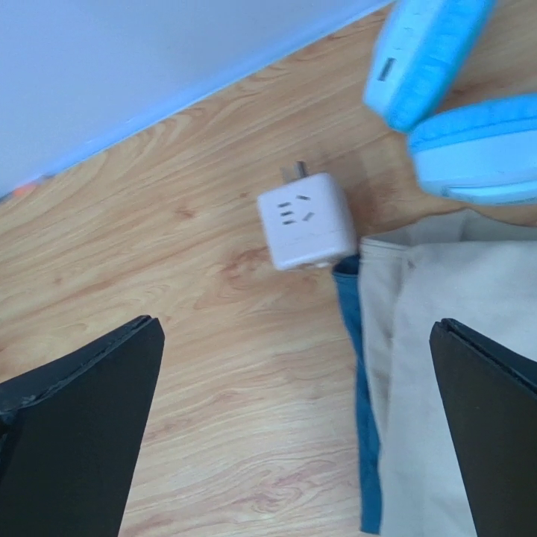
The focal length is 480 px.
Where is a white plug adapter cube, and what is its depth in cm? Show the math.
Position in the image: (303, 209)
Edge pixels: (265, 235), (349, 212)
Span in the image = √((349 - 265)² + (235 - 212)²) = 87 px
Actual span ≈ 6.1 cm
Depth = focal length × actual span / span in the image = 480 × 6.1 / 87 = 33.7 cm
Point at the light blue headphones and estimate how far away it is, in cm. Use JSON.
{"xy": [525, 148], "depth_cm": 26.3}
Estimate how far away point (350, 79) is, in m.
0.383
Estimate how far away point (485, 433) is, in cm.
10.3
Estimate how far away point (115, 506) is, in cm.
11.2
